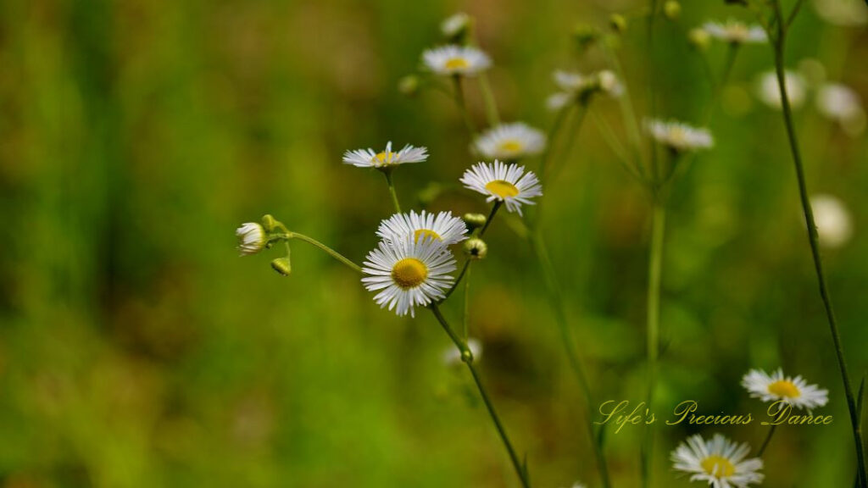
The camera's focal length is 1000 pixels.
For this image, determine the depth of the thin stem seen at <484, 395>.
1: 1.7 centimeters 2: 3.6 centimeters 3: 16.5 centimeters 4: 7.7 centimeters
=> 3
